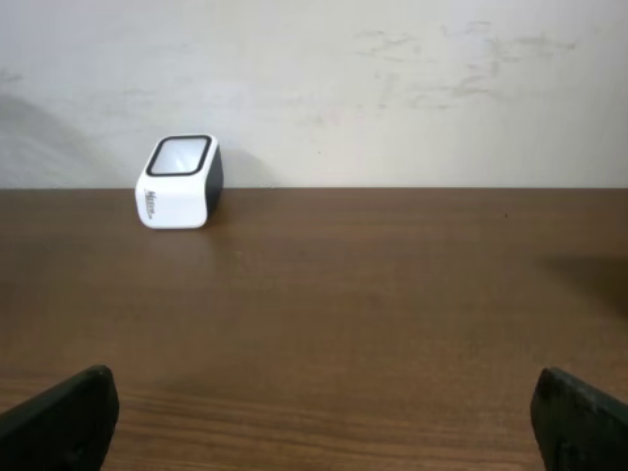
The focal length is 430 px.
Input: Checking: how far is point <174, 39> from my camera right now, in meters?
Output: Depth: 0.571 m.
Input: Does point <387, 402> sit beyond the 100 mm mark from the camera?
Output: Yep.
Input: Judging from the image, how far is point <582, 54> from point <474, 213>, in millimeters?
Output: It comes to 238 mm.
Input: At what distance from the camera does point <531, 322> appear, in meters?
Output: That's 0.366 m.
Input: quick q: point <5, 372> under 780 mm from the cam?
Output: Yep.
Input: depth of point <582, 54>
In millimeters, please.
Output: I'd estimate 522 mm.
